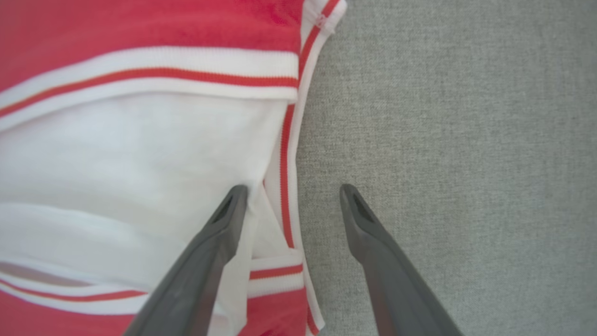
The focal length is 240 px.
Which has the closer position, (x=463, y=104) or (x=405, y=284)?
(x=405, y=284)

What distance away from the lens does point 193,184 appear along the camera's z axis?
0.095 m

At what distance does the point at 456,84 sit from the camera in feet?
0.354

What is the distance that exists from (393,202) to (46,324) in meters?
0.155

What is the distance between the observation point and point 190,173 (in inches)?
3.72

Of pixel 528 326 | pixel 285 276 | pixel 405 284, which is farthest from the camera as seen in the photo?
pixel 528 326

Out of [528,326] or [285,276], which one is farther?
[528,326]

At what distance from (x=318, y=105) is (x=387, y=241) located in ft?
0.208

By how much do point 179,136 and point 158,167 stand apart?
1.5 centimetres

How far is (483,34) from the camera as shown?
0.109m

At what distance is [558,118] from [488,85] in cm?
4.4

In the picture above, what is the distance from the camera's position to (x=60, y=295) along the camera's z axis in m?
0.083

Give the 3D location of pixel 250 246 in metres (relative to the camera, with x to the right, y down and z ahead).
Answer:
(-0.020, 0.032, 0.095)

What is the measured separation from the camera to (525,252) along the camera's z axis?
0.377 ft

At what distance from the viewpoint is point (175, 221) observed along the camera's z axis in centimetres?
9.5

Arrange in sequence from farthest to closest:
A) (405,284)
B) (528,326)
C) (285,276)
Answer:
(528,326) → (285,276) → (405,284)

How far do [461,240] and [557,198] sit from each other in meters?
0.058

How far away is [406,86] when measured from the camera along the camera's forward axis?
106 millimetres

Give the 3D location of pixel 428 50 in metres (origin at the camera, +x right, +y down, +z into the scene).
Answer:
(0.061, -0.055, 0.107)

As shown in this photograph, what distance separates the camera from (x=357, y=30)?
0.105 metres

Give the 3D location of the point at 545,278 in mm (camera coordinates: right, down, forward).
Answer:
(132, 59, 117)

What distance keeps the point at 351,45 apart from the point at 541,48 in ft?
0.333
